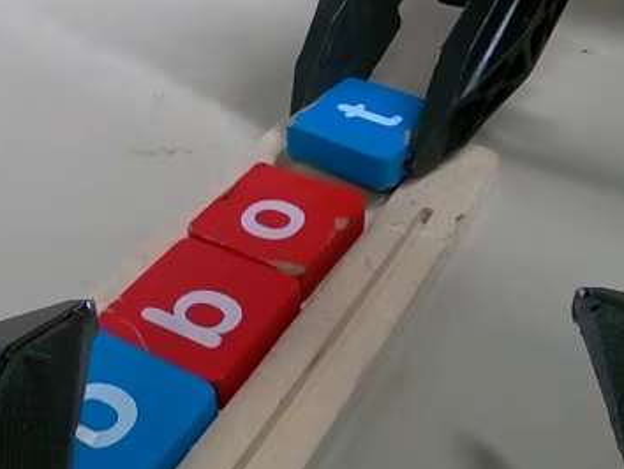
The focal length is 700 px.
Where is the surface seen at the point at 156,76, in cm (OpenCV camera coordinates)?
(-5.1, -5.2, 22.9)

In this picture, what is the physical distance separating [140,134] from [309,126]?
0.182ft

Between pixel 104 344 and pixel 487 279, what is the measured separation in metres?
0.083

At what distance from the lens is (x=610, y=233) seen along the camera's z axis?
6.59 inches

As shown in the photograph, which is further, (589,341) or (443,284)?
(443,284)

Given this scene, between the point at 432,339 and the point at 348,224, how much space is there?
0.031 metres

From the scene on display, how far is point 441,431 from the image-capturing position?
4.79 inches

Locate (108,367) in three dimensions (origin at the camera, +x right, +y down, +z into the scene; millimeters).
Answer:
(-36, 23, 118)

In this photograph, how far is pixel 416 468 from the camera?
11.5cm

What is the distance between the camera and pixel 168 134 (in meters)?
0.200

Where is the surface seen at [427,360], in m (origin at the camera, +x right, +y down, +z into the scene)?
(0.022, 0.025, 0.135)

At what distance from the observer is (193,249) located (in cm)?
14.4

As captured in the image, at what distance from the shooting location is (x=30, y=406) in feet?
0.247

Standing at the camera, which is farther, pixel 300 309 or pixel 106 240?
pixel 106 240

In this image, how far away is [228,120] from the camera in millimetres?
207

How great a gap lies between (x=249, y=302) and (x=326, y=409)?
1.00 inches

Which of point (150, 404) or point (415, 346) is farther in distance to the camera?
point (415, 346)

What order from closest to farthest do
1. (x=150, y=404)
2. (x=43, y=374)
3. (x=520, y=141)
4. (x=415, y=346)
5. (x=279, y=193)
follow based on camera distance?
1. (x=43, y=374)
2. (x=150, y=404)
3. (x=415, y=346)
4. (x=279, y=193)
5. (x=520, y=141)

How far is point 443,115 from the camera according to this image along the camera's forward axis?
166 mm

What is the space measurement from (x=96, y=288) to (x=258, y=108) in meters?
0.088

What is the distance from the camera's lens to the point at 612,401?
0.089 metres

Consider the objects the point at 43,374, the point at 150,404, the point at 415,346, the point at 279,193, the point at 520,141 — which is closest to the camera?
the point at 43,374
